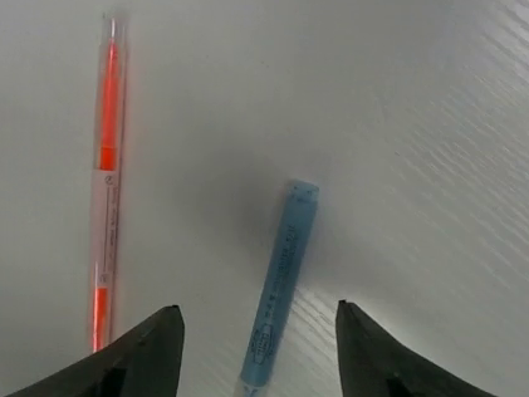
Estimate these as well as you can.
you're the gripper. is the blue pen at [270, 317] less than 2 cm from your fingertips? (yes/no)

no

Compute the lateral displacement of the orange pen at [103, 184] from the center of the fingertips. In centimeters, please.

left: 6.1 cm

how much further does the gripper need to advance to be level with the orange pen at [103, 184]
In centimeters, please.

~6.2 cm

